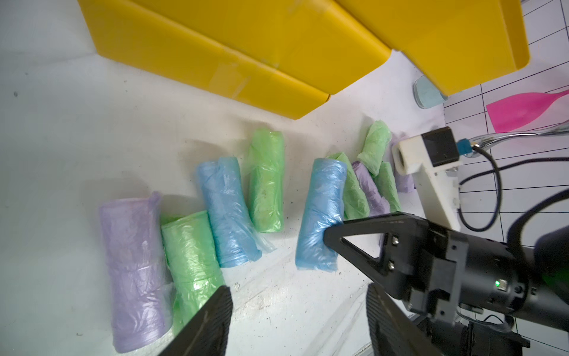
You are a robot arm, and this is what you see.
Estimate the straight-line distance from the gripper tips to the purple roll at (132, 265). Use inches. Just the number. 5.1
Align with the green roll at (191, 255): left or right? left
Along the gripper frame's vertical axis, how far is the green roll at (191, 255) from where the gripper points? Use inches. down 1.6
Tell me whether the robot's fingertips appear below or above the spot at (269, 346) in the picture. Above.
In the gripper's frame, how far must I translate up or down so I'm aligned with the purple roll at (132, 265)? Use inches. down 1.2
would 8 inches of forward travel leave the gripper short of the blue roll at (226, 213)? No.
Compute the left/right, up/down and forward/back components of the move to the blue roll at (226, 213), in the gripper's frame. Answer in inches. left 2.5 / down 1.0 / forward 3.7
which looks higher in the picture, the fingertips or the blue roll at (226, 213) The blue roll at (226, 213).
